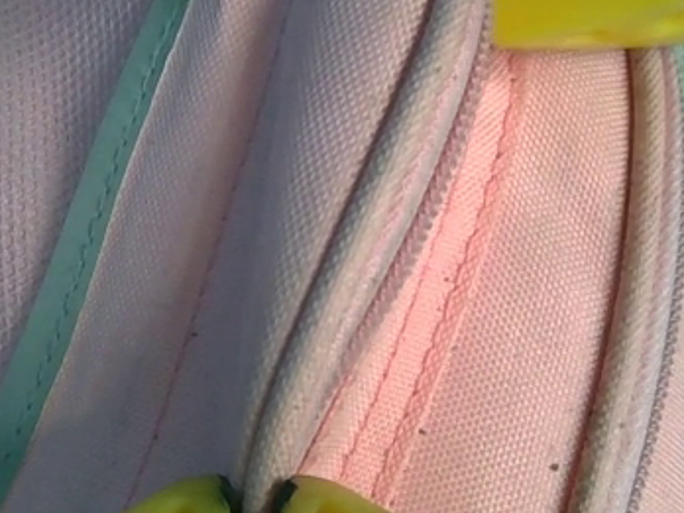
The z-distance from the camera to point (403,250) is 9.2 cm.
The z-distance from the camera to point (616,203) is 11.4 cm.
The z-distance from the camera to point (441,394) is 10.0 cm.
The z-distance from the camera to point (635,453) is 10.8 cm.
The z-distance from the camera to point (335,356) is 8.5 cm.
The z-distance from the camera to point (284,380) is 8.2 cm.
